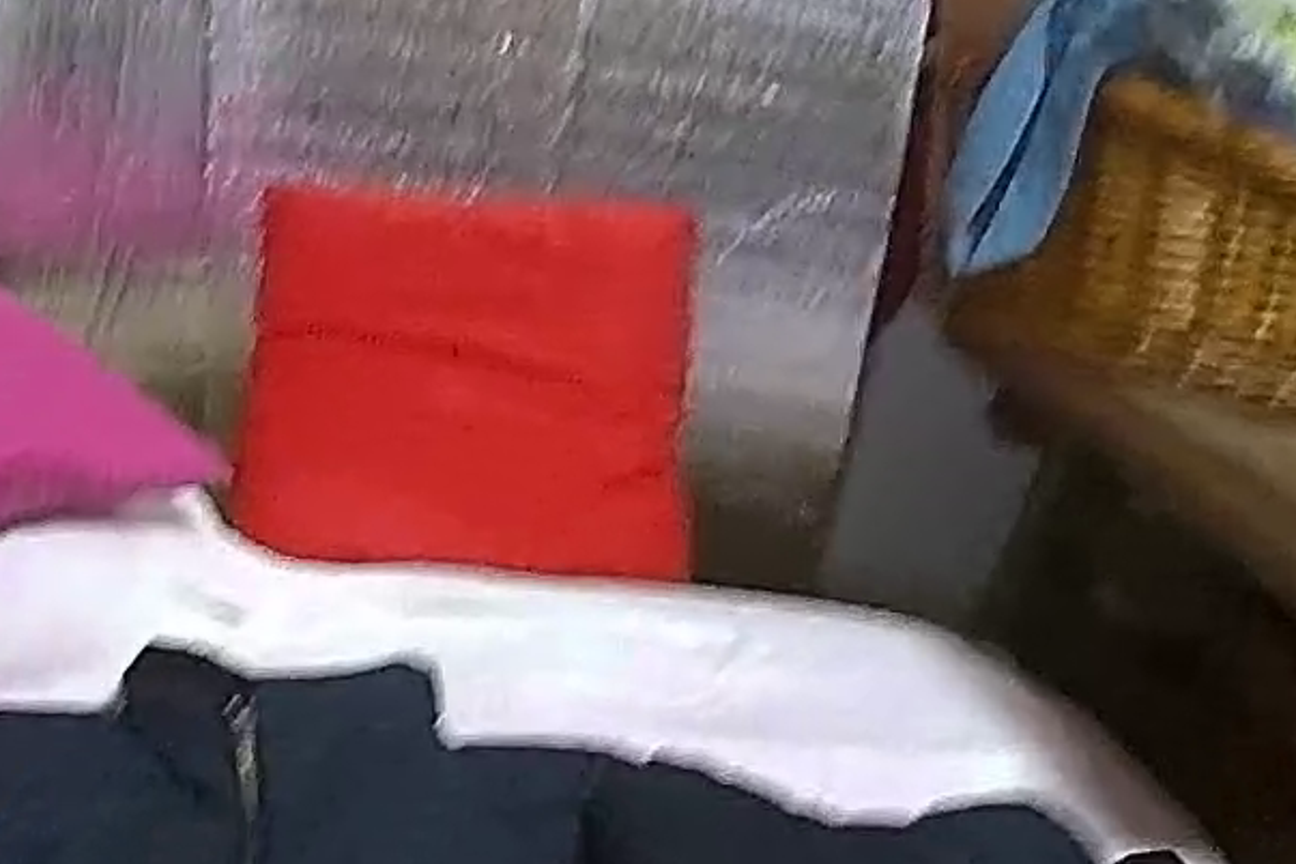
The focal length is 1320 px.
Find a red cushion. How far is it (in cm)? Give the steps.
Pixel: (467, 387)
Opposite edges: (249, 370), (685, 393)
Size in pixels = √((685 - 249)² + (393 - 370)²) = 437 px
Real size ≈ 38.2 cm
Distance from the camera = focal length · real size / size in pixels = 1320 · 38.2 / 437 = 115.4 cm
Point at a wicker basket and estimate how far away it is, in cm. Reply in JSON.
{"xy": [1206, 252], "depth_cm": 80.4}
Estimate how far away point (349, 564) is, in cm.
101.6
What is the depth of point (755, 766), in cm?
79.2
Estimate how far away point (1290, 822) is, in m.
0.876
